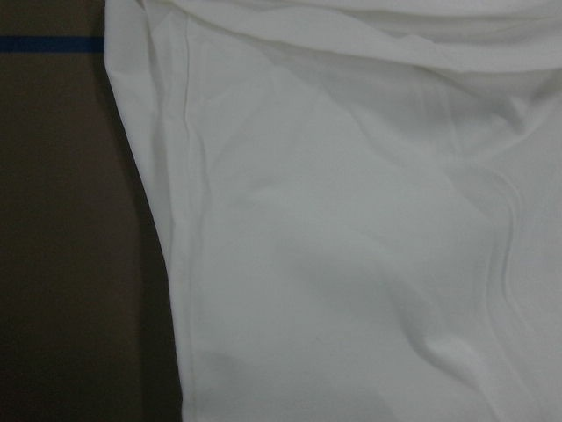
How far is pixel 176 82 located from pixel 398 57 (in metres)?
0.137

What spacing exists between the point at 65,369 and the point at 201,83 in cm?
15.4

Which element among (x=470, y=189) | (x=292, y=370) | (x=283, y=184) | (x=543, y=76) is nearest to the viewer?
(x=292, y=370)

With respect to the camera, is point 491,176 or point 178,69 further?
point 491,176

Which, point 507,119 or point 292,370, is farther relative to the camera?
point 507,119

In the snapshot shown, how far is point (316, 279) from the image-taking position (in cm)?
21.1

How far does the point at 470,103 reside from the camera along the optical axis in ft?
0.858

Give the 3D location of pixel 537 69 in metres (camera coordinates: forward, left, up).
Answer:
(0.282, -0.178, 0.100)

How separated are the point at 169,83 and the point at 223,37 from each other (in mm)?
44

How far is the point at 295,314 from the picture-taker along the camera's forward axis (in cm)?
20.4

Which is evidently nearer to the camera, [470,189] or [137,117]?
[137,117]

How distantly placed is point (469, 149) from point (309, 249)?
4.99 inches

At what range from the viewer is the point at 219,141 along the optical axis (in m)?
0.218

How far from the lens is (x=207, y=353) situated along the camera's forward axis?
0.188 metres

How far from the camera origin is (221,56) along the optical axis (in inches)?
9.02

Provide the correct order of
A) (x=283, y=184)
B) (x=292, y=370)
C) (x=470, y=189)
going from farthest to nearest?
(x=470, y=189) > (x=283, y=184) > (x=292, y=370)

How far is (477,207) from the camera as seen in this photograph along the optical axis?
24.5 centimetres

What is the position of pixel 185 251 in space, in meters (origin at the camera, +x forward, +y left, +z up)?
(0.197, 0.046, -0.018)

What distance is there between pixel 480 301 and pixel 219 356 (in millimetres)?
149

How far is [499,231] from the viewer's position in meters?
0.243

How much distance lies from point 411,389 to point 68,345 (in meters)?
0.165

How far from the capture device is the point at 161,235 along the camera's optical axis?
0.196m

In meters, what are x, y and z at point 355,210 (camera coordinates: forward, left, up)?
(0.227, -0.041, 0.002)
